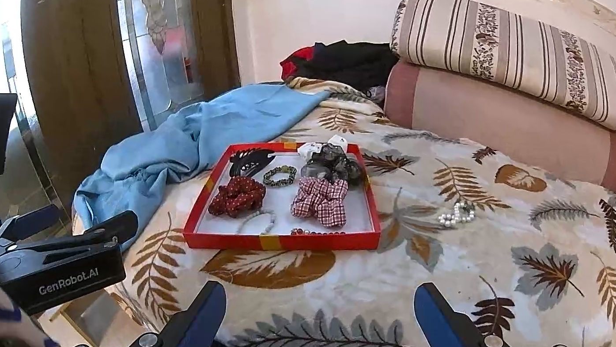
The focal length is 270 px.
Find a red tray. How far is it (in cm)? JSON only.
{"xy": [281, 242], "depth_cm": 33.4}
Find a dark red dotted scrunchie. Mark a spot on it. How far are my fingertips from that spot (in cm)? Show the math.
Where the fingertips would meet: at (322, 285), depth: about 12.9 cm
Dark red dotted scrunchie: at (237, 195), depth: about 39.3 cm
Forward = object depth - fingertip depth = 39.3 - 12.9 = 26.4 cm
Right of the fingertips: about -12.5 cm
Down from the fingertips: about -5.9 cm
Total distance = sqrt(forward^2 + right^2 + down^2) = sqrt(26.4^2 + (-12.5)^2 + (-5.9)^2) = 29.8 cm
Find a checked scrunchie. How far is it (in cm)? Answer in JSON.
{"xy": [323, 200], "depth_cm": 38.1}
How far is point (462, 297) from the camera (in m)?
0.283
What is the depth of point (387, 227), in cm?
38.3
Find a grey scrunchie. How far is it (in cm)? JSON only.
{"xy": [331, 166], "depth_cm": 43.9}
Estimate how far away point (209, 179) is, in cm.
43.2
